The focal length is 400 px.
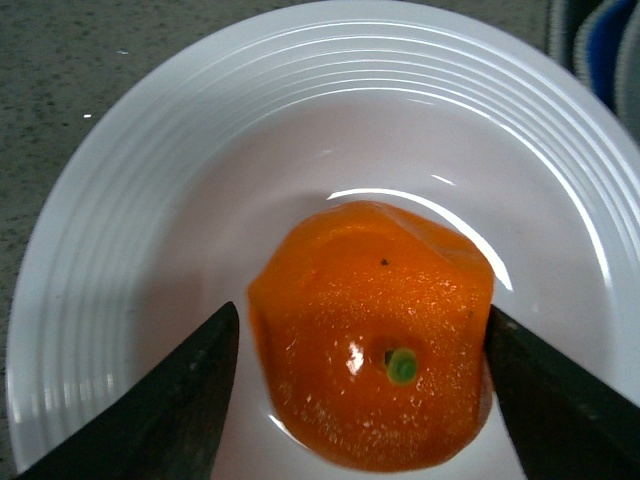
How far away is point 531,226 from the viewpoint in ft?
0.49

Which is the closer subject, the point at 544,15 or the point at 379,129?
the point at 379,129

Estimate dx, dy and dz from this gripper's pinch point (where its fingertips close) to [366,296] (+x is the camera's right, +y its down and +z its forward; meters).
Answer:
(0.000, -0.007, -0.011)

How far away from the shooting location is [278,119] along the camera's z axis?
131mm

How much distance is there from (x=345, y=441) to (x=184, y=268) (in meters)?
0.07

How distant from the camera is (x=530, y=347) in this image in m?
0.08

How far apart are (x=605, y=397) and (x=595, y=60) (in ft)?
0.54

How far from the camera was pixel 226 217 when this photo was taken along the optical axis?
0.437 ft

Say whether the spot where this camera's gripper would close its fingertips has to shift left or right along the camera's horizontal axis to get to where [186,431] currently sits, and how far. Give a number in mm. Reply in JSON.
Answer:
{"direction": "left", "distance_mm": 35}

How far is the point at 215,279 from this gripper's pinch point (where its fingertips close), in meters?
0.06

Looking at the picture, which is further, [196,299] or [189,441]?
[196,299]

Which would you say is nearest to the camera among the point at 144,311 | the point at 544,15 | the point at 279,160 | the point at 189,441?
the point at 189,441

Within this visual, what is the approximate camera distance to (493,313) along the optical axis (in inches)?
3.72

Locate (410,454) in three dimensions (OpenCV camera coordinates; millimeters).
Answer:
(20, 46, 88)

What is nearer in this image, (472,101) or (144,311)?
(144,311)

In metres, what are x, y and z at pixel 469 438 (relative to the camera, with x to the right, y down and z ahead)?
(0.035, 0.044, 0.091)

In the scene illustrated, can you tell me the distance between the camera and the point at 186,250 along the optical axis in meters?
0.12

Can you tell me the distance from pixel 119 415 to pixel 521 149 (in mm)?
150

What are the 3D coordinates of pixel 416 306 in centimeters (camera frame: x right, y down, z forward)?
(2.2, 1.4, 9.1)

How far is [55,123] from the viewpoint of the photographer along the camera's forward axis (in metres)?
0.15

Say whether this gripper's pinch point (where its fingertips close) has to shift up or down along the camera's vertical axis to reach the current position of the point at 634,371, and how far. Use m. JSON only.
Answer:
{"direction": "down", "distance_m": 0.025}

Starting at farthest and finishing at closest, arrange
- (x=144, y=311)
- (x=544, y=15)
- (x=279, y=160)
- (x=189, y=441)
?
(x=544, y=15), (x=279, y=160), (x=144, y=311), (x=189, y=441)

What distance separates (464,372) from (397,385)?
16mm

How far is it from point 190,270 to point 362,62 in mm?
90

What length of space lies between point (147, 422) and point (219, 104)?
9.5 centimetres

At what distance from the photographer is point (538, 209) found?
0.15 meters

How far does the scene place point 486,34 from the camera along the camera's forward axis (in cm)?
13.7
